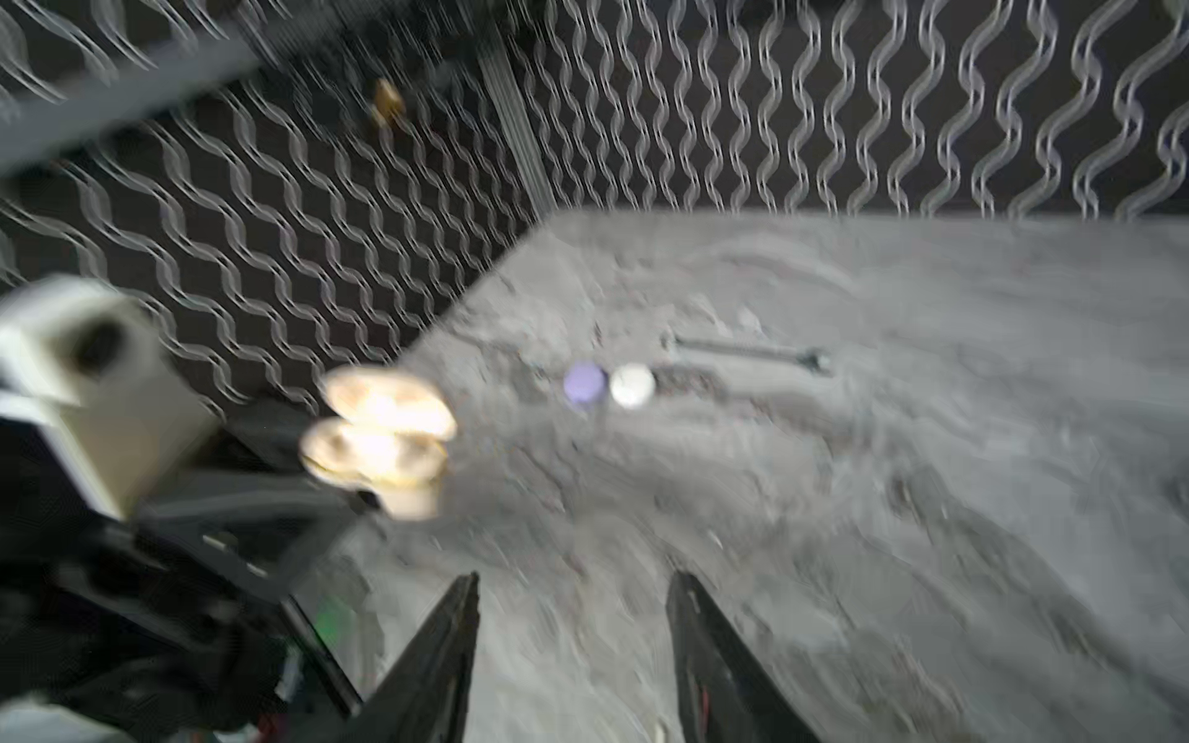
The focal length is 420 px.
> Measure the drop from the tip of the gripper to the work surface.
I'd estimate 249 millimetres.
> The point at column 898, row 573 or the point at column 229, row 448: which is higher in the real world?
The point at column 229, row 448 is higher.
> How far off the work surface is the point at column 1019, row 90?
It's 108 millimetres up.
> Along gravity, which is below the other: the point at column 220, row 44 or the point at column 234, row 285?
The point at column 234, row 285 is lower.
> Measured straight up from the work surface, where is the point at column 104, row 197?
It's 322 millimetres up.
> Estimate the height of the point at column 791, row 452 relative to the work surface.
It's 0 millimetres up.
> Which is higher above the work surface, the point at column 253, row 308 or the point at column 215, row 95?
It's the point at column 215, row 95.
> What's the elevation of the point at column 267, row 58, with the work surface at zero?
It's 368 millimetres up.
